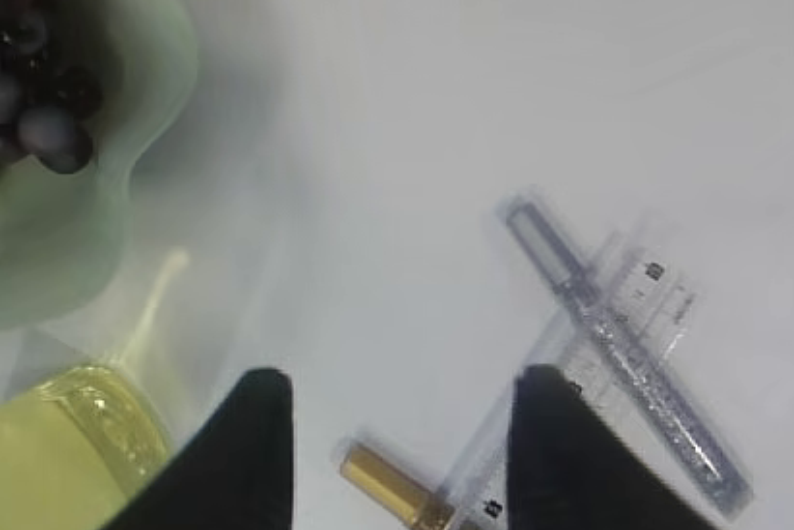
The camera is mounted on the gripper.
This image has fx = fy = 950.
[INFO] the gold glue at (431, 511) up/down from approach axis (gripper frame): Down by 15.6 cm
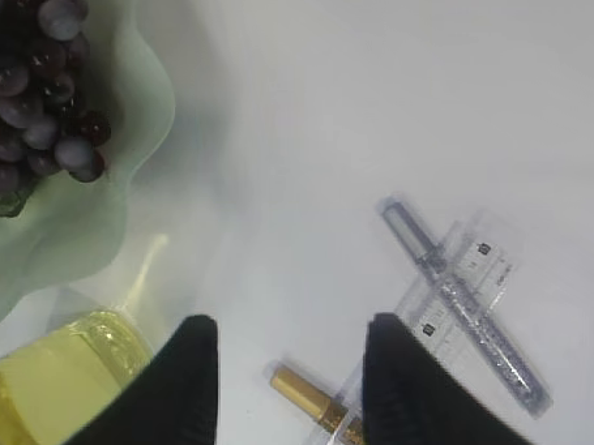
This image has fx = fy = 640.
[INFO] the yellow bottle up/down from approach axis (gripper frame): Down by 8.4 cm
